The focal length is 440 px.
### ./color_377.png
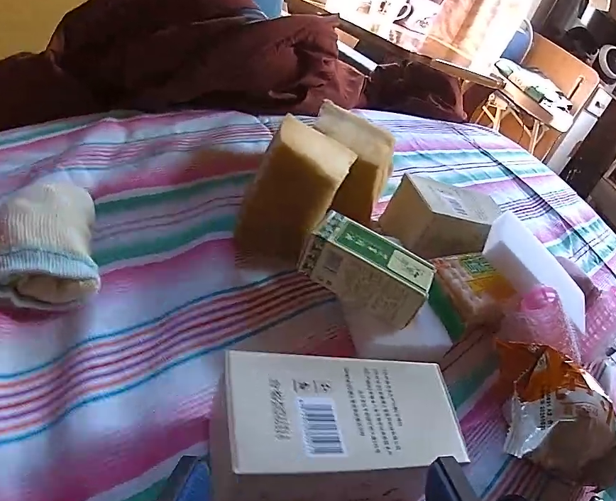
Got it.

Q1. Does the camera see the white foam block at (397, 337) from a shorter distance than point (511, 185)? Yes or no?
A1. Yes.

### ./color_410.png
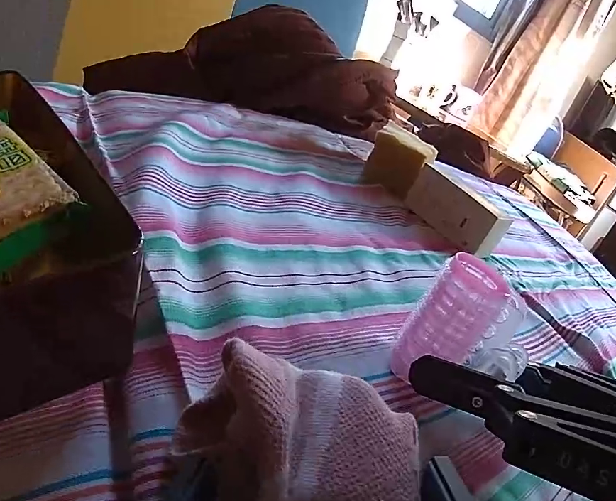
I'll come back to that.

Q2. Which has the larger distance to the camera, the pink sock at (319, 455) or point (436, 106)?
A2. point (436, 106)

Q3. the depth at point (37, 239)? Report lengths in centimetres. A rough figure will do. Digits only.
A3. 13

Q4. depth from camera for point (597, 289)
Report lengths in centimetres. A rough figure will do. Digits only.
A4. 57

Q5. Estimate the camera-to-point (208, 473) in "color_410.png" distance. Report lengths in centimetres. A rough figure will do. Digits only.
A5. 10

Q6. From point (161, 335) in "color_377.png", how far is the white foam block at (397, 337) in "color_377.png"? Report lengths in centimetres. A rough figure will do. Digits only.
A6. 13

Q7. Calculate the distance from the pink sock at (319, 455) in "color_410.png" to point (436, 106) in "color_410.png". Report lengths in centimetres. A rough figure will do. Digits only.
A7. 161

